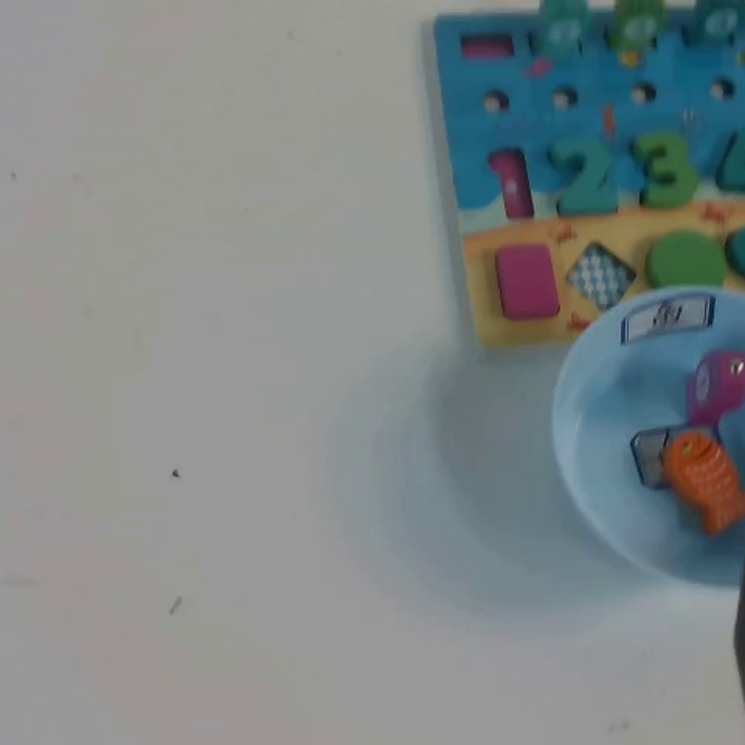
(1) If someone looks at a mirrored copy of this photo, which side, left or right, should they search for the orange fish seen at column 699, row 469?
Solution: Left.
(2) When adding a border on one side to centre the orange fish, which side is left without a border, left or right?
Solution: Left.
